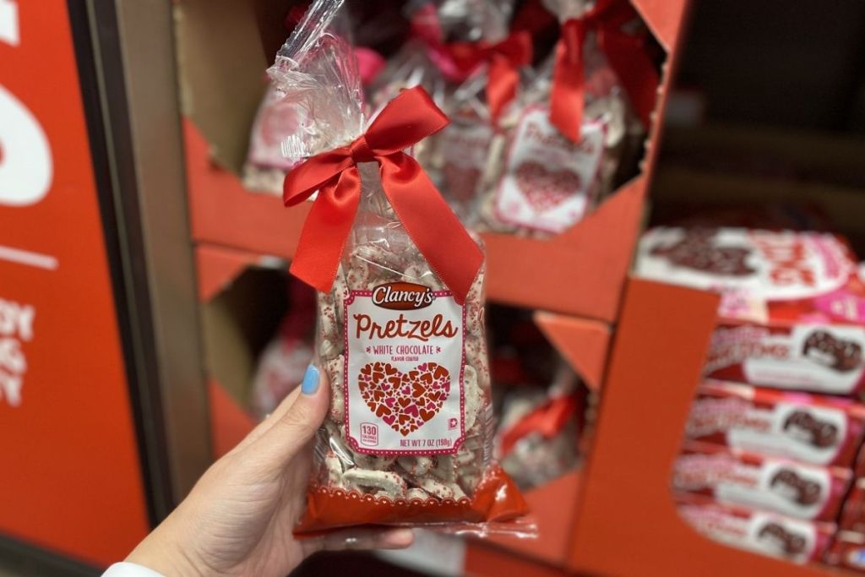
Judging from the image, the ribbon tail at column 431, row 223 is about 3.6 inches long.
The red ribbon bow at column 397, row 190 is approximately 3.9 inches in width.
Measured across, the ribbon tail at column 431, row 223 comes to 1.1 inches.
